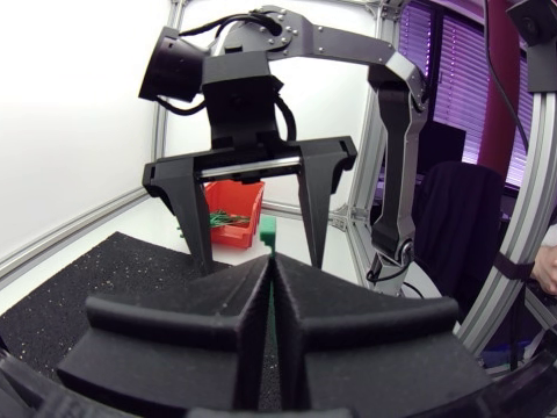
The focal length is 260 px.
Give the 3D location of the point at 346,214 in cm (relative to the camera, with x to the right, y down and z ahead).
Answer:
(22.6, 1.9, 85.8)

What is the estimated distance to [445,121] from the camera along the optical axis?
88.72 inches

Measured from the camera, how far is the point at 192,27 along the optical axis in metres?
0.727

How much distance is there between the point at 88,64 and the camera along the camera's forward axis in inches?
17.67

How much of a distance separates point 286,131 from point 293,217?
0.282 meters

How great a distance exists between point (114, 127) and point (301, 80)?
0.596 metres

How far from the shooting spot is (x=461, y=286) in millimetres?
1068

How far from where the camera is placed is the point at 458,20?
5.787ft

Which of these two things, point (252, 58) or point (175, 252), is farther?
point (175, 252)

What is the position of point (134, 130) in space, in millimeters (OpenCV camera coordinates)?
(-468, -247, 732)

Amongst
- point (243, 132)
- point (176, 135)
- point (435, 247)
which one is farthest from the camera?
point (435, 247)

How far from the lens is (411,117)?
36.5 centimetres

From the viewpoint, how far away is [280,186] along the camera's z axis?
2.909 ft

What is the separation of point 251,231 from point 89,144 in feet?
1.597

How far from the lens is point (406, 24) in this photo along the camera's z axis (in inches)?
74.87

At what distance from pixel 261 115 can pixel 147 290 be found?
38.8 cm

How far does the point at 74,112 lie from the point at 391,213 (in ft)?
2.401

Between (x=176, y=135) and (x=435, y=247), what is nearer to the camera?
(x=176, y=135)

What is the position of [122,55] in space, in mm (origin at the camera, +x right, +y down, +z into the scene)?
(-446, -431, 559)

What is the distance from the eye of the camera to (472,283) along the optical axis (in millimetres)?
1015

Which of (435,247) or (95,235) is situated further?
(435,247)

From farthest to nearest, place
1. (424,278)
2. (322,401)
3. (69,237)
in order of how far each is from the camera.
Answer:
(424,278), (69,237), (322,401)

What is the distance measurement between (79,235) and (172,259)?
10.73 inches
